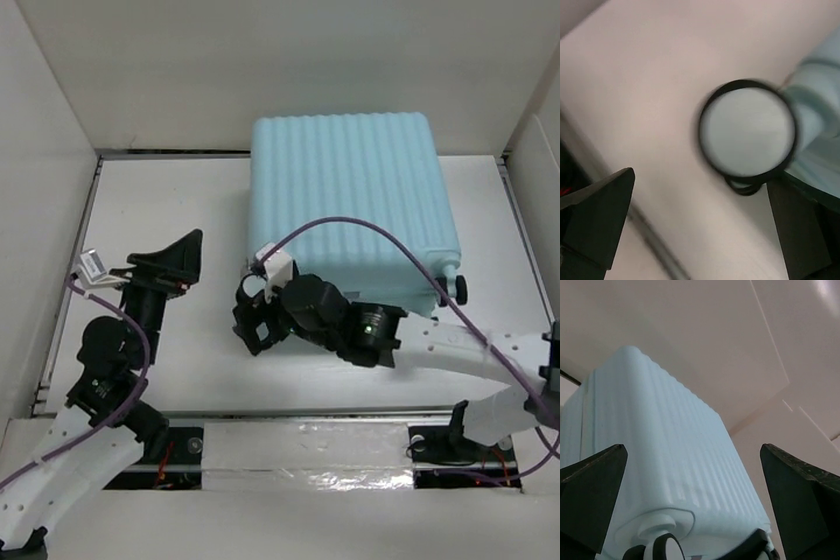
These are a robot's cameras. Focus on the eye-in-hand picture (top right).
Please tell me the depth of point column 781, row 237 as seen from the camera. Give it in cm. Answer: 11.9 cm.
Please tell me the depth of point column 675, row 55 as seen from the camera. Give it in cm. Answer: 41.7 cm.
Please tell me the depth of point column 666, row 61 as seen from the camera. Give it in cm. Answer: 41.7 cm.
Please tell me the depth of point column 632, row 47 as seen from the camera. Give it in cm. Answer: 44.0 cm.
